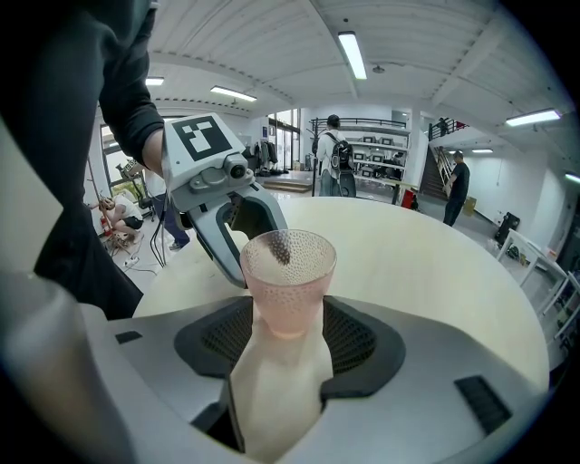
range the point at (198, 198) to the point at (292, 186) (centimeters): 487
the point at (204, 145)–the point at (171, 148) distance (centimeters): 3
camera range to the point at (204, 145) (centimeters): 12
